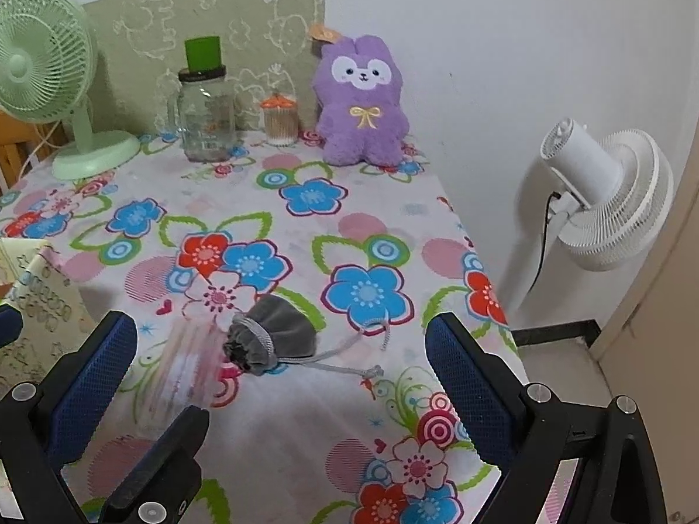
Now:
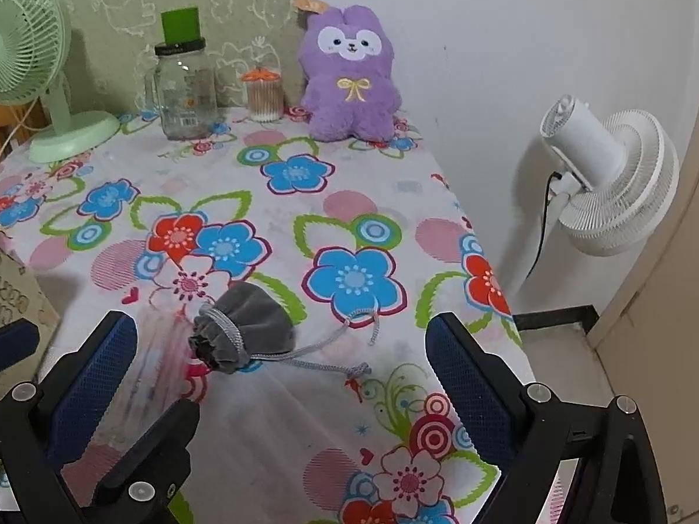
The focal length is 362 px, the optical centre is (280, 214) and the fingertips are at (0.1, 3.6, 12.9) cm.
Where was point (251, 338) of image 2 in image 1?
[279, 344]
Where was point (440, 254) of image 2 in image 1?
[444, 271]
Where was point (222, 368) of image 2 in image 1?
[253, 370]
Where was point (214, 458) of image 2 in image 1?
[247, 449]
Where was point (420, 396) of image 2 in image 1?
[426, 395]
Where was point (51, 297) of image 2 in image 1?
[89, 308]
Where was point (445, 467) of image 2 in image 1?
[449, 455]
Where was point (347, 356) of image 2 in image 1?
[362, 360]
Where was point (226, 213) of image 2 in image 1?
[249, 233]
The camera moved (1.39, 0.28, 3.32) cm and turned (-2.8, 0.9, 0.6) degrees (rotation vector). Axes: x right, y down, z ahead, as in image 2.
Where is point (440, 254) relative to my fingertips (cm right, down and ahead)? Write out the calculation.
Match in image 1: (444, 271)
Lens distortion: too large to triangulate
Depth by eye ≈ 29.1 cm
Right of the camera ≈ 13.9 cm
Down from the camera ≈ 3.5 cm
Offset = (right, down, depth) - fingertips = (13.9, 3.5, 29.1) - (0.1, 3.6, 12.9) = (13.8, -0.1, 16.2) cm
Would closing now pinch that exact spot? no
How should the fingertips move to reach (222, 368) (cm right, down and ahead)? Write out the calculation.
Match in image 1: (253, 370)
Lens distortion: too large to triangulate
Depth by eye ≈ 20.4 cm
Right of the camera ≈ -3.5 cm
Down from the camera ≈ 9.4 cm
Offset = (right, down, depth) - fingertips = (-3.5, 9.4, 20.4) - (0.1, 3.6, 12.9) = (-3.6, 5.8, 7.5) cm
Would closing now pinch that exact spot? no
